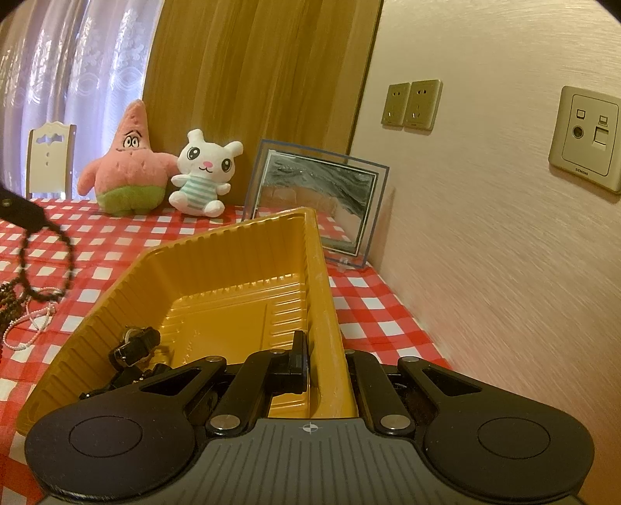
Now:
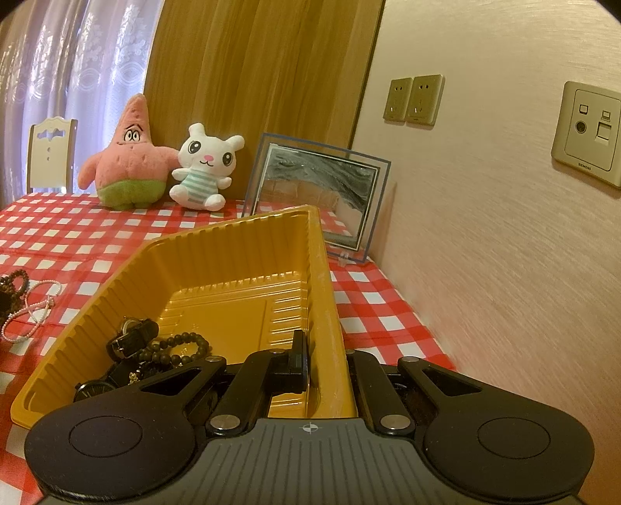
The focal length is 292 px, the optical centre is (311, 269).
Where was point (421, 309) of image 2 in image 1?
[419, 313]
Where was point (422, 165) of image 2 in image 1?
[420, 170]
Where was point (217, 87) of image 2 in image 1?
[216, 93]
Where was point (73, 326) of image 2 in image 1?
[76, 337]
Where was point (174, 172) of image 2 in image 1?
[173, 178]
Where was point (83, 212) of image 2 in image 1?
[82, 218]
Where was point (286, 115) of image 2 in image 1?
[284, 121]
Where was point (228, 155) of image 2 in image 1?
[227, 162]
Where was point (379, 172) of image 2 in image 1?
[377, 178]
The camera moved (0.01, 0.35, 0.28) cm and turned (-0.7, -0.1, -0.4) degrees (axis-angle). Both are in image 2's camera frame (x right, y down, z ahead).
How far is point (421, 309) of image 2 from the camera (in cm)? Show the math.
Match in image 1: (419, 313)
Lens distortion: too large to triangulate
Estimated depth ≈ 37.1 cm
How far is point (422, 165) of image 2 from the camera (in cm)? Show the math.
Match in image 1: (420, 170)
Lens distortion: too large to triangulate
Estimated depth ≈ 38.6 cm
